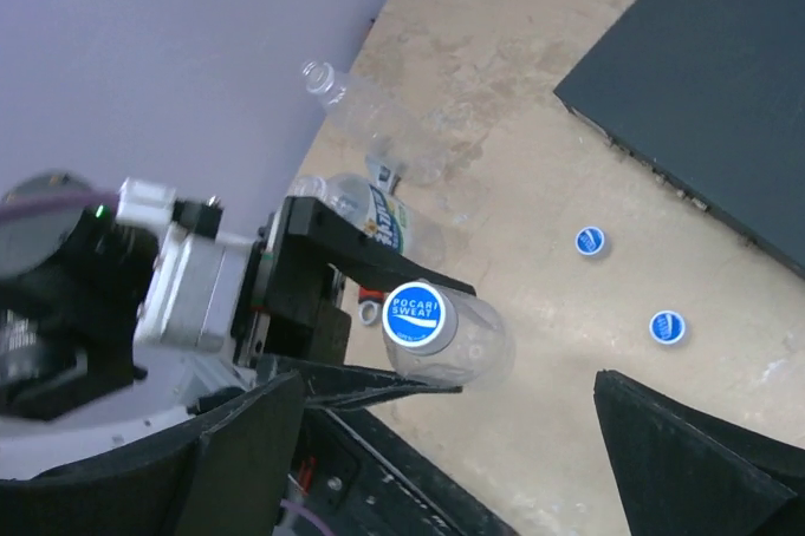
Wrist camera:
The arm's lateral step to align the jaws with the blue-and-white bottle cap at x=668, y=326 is 18.7 cm to the right.
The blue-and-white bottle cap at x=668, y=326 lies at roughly 43.9 cm from the camera.
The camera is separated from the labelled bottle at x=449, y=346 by 24.6 cm.
